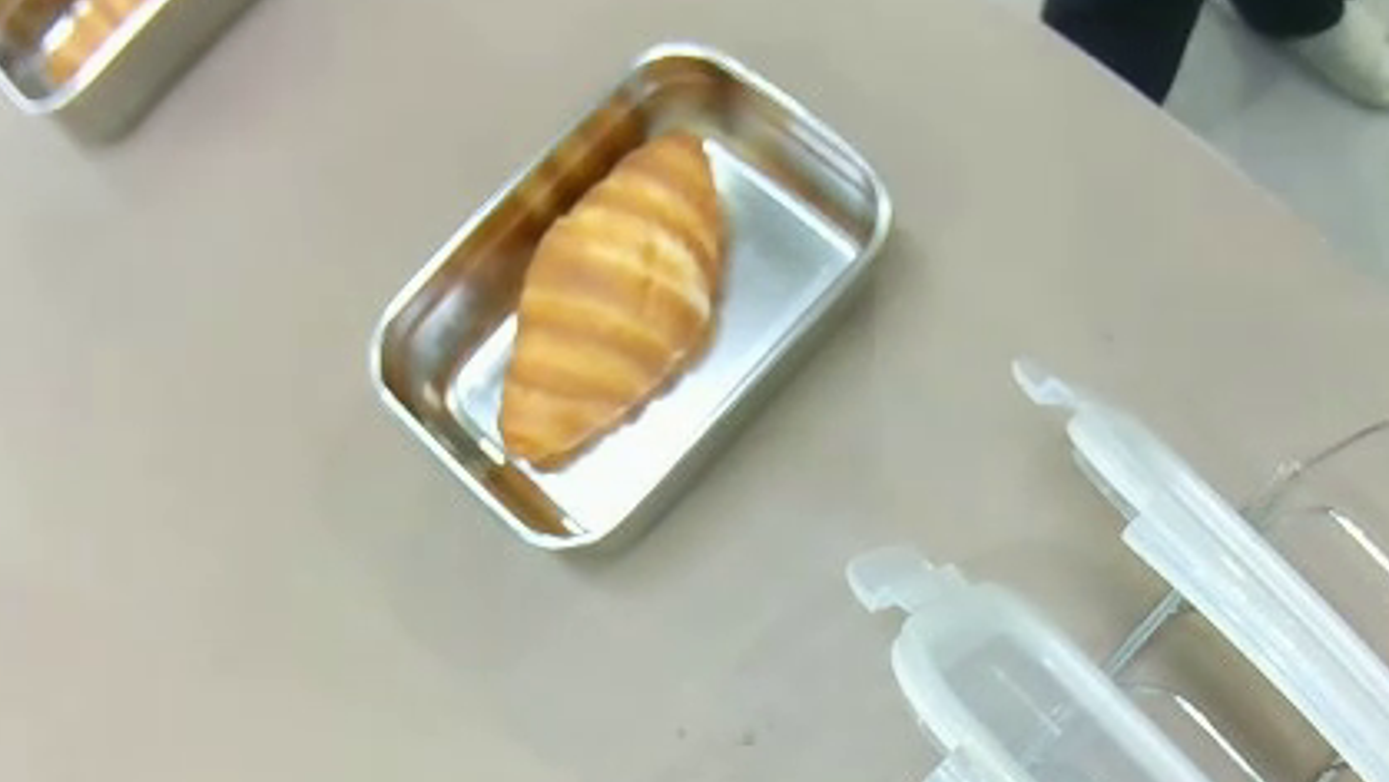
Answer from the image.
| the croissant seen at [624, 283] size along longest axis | 11.9cm. |
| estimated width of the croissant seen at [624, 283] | 7.3cm. |
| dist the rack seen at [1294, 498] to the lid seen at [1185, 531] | 18.0cm. |
